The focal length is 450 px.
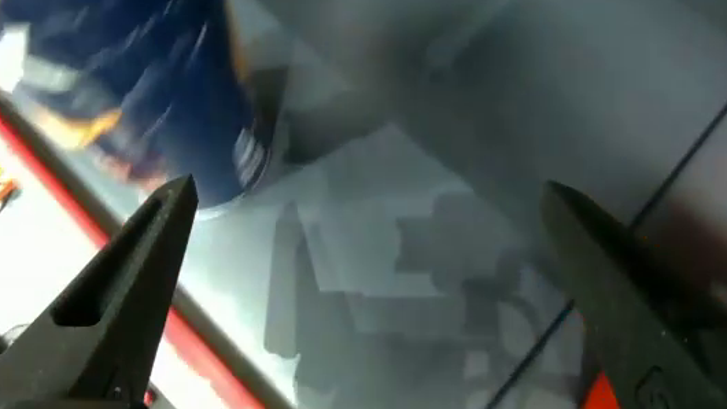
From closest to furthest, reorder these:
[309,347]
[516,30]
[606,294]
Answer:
[606,294] < [309,347] < [516,30]

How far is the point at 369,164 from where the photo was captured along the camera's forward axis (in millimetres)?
222

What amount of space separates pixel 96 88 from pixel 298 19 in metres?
0.158

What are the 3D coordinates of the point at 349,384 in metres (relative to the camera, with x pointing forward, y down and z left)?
(0.193, 0.078, 0.006)

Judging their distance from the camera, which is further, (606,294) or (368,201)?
(368,201)

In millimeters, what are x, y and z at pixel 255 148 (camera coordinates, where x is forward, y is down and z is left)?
(200, -25, 49)

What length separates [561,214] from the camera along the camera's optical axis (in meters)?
0.110

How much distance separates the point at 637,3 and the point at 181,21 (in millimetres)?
255

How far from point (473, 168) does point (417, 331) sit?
84 mm

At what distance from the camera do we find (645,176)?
0.753ft

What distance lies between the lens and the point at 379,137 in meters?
0.227

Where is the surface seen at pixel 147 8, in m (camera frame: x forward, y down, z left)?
(0.099, -0.044, 0.049)

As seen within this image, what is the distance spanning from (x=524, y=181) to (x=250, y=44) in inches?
6.29

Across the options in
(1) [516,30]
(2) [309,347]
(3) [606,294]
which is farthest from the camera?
(1) [516,30]

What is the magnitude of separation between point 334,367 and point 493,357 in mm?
70

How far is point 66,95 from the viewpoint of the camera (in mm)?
107

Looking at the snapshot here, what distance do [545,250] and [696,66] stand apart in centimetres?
13.8

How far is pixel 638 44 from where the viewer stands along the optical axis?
251 millimetres

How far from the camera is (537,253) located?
215mm

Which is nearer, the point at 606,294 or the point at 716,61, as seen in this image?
the point at 606,294

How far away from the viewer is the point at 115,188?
0.216m

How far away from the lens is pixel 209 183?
180 mm

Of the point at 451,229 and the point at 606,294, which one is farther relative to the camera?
the point at 451,229
